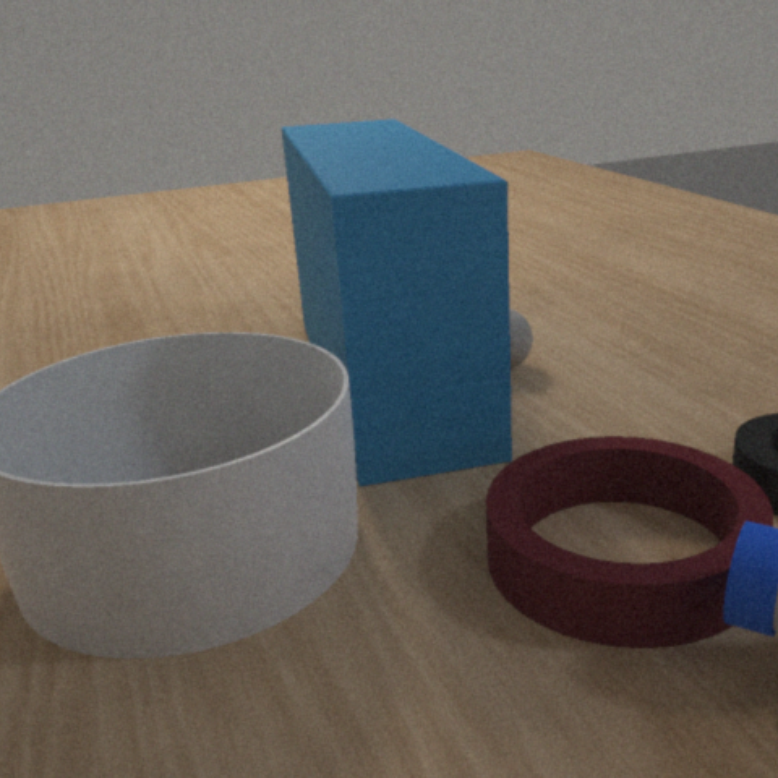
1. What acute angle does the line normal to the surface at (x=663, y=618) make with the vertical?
90°
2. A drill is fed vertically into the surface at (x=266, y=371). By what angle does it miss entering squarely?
89°
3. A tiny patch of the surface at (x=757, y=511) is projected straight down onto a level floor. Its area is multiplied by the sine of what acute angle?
90°
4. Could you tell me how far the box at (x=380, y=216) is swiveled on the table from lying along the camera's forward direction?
9°
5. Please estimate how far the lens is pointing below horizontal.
24°
